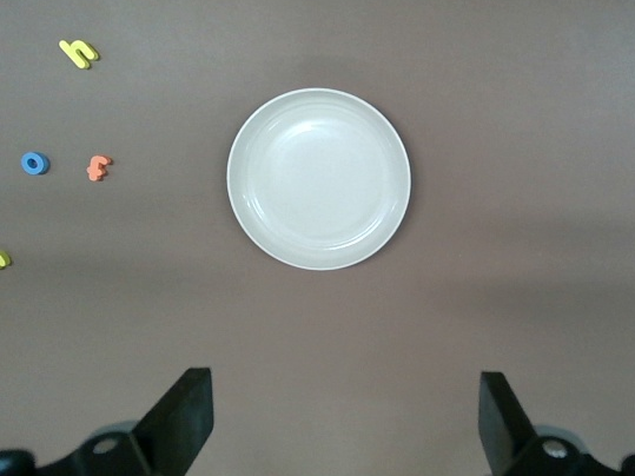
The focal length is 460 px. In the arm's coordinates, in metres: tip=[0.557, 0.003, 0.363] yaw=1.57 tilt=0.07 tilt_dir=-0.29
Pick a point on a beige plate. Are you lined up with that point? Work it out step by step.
Beige plate: pixel (319, 178)
Where the gripper would land: (373, 209)
Error right in the picture ≈ -0.060 m
Error up in the picture ≈ 0.035 m
Picture right, in the arm's axes = (cos(yaw), sin(yaw)) = (cos(1.57), sin(1.57)) = (0.001, 1.000)
Picture up, in the arm's axes = (-sin(yaw), cos(yaw)) = (-1.000, 0.001)
Move = error right × picture right + error up × picture up = -0.060 × (0.001, 1.000) + 0.035 × (-1.000, 0.001) = (-0.035, -0.060) m
Target = tip + move = (0.557, 0.003) + (-0.035, -0.060) = (0.522, -0.057) m
Distance to move = √((-0.035)² + (-0.060)²) = 0.069 m
Lined up (within 0.02 m)? 0.069 ≥ 0.02, so no
